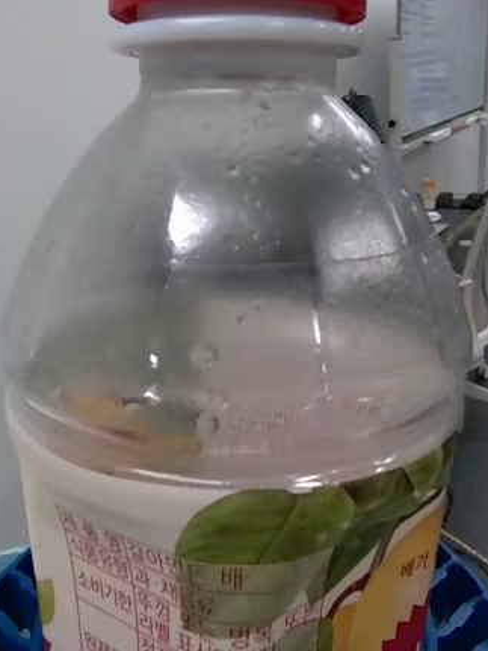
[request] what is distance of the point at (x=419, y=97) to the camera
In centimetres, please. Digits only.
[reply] 317.9
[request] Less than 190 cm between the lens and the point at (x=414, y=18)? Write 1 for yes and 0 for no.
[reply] 0
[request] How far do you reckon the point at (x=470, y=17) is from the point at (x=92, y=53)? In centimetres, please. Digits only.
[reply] 291.9
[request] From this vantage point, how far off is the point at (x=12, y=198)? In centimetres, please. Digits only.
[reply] 155.5
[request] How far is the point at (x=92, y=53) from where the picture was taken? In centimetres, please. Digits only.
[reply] 171.5
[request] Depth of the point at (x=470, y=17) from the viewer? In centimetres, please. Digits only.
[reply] 370.0
